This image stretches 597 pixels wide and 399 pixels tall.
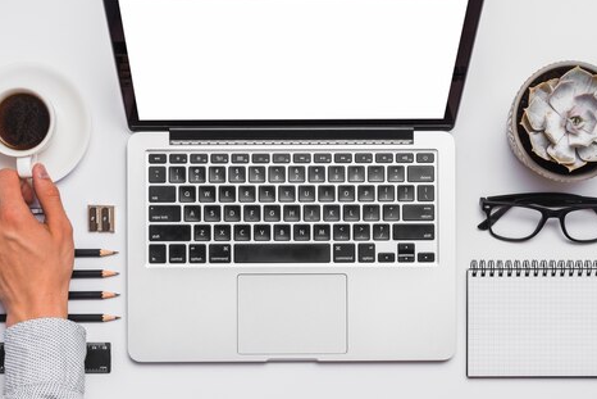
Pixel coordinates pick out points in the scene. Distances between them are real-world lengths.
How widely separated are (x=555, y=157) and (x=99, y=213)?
2.06 feet

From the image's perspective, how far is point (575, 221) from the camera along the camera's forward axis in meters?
0.82

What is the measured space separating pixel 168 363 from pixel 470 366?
0.43 metres

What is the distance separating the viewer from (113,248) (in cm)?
80

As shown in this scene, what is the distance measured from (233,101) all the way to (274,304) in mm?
285

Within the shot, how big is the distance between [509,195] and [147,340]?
0.55 m

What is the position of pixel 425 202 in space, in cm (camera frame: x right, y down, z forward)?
(18, 0, 79)

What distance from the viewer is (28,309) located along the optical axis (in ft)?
2.43

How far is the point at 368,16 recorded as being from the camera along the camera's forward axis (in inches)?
28.6

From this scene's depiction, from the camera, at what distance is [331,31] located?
29.0 inches

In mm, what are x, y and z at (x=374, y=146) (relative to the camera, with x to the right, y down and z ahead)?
(107, -74, 794)

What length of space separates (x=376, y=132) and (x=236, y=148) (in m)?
0.20

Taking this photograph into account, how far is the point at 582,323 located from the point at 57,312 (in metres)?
0.74

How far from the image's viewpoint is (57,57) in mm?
812

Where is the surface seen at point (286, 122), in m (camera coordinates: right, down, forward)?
(-0.02, -0.11, 0.78)

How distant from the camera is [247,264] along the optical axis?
779 mm

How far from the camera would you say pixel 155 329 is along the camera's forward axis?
78 cm

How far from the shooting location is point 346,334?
0.78 metres
